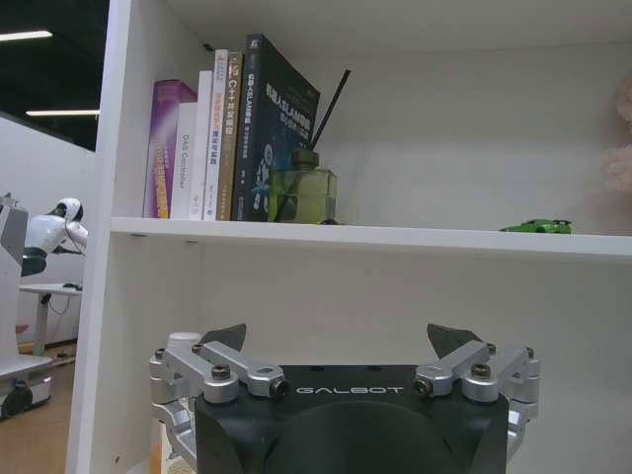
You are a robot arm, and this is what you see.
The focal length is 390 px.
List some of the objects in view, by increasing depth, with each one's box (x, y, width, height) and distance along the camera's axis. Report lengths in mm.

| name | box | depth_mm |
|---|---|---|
| green toy car | [501, 219, 71, 15] | 423 |
| pink plush toy | [603, 145, 29, 48] | 481 |
| brown book | [216, 52, 27, 168] | 503 |
| white book | [203, 49, 25, 171] | 508 |
| white book | [188, 71, 25, 149] | 509 |
| white book | [170, 103, 27, 116] | 524 |
| purple book | [143, 80, 54, 138] | 533 |
| green glass bottle | [269, 149, 68, 75] | 536 |
| pink plush toy | [617, 76, 15, 46] | 541 |
| dark blue book | [232, 34, 88, 187] | 560 |

